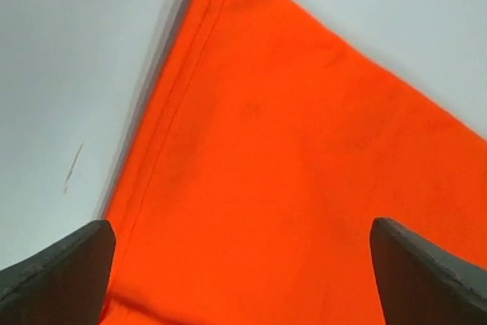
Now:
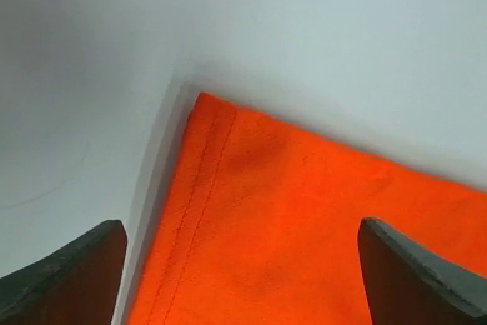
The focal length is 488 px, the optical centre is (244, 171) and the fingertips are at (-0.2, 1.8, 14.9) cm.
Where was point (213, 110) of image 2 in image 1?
out of view
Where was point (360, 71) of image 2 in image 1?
out of view
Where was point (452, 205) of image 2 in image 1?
[387, 91]
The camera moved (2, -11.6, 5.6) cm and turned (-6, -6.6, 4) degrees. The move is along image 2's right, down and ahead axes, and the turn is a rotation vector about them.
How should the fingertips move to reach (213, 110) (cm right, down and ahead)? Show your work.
In image 1: out of view, so can't triangulate
Estimated depth ≈ 19.7 cm
Right of the camera = (x - centre x) * depth / focal length = (213 - 244) * 19.7 / 488 = -1.3 cm
Down from the camera = (y - centre y) * depth / focal length = (110 - 171) * 19.7 / 488 = -2.5 cm
Offset = (right, down, depth) - fingertips = (-1.3, -2.5, 19.7) - (-0.2, 1.8, 14.9) = (-1.1, -4.3, 4.8) cm
Between the fingers? no
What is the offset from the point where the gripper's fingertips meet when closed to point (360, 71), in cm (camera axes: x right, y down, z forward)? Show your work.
In image 1: out of view, so can't triangulate
Estimated depth ≈ 22.8 cm
Right of the camera = (x - centre x) * depth / focal length = (360 - 244) * 22.8 / 488 = 5.4 cm
Down from the camera = (y - centre y) * depth / focal length = (71 - 171) * 22.8 / 488 = -4.7 cm
Offset = (right, down, depth) - fingertips = (5.4, -4.7, 22.8) - (-0.2, 1.8, 14.9) = (5.6, -6.5, 7.9) cm
Between the fingers? no
